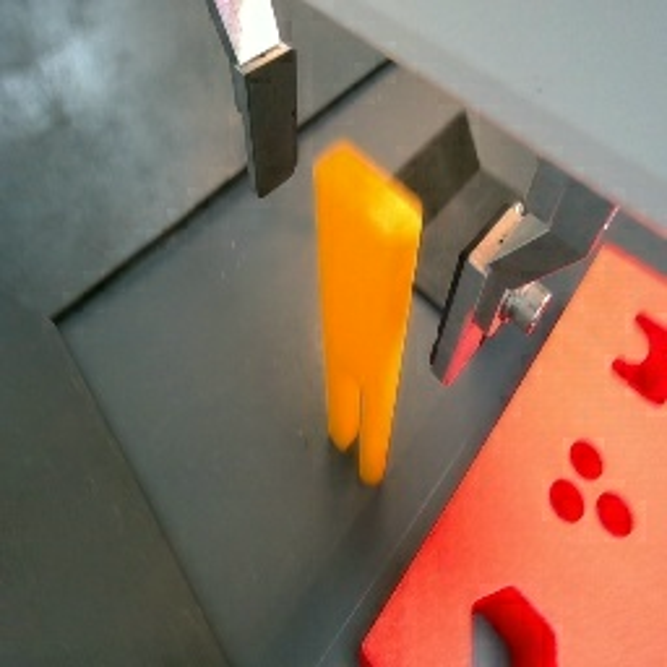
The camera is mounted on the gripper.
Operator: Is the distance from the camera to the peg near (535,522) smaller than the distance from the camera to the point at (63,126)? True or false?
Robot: true
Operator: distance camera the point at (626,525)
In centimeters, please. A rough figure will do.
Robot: 18 centimeters.
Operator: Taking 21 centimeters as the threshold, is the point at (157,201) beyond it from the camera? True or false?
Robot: true
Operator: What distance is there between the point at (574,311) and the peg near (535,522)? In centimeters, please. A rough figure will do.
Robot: That's roughly 10 centimeters.
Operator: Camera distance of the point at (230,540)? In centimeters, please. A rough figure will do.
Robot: That's 23 centimeters.
